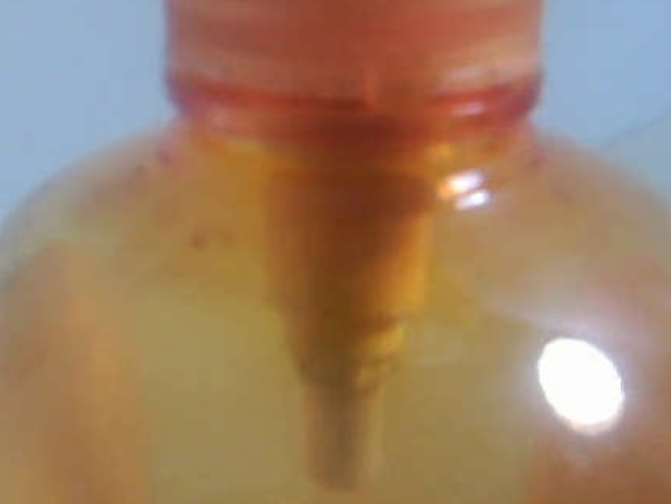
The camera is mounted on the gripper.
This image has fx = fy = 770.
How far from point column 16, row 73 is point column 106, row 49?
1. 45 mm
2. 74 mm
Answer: 1. 45 mm
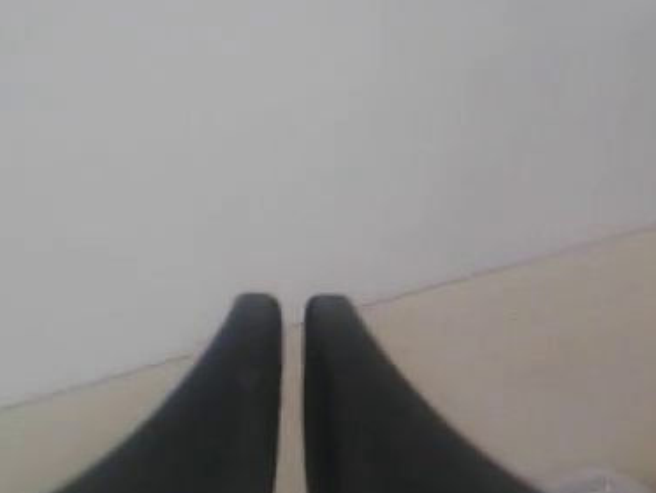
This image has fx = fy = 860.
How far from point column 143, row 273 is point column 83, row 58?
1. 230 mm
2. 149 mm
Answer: 2. 149 mm
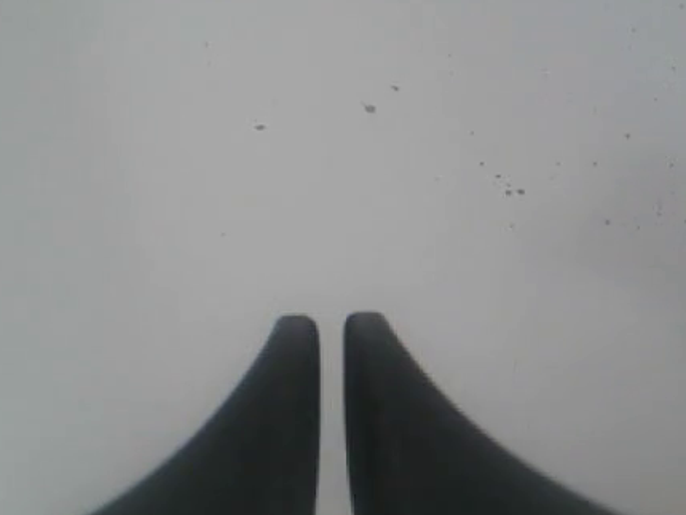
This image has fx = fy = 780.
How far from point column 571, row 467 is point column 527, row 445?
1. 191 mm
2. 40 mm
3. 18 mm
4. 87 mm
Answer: 2. 40 mm
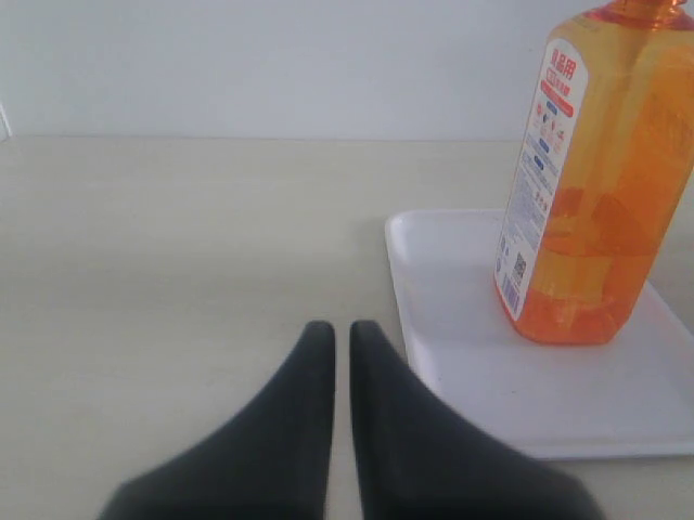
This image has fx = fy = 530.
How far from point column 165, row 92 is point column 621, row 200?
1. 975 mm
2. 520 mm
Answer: 2. 520 mm
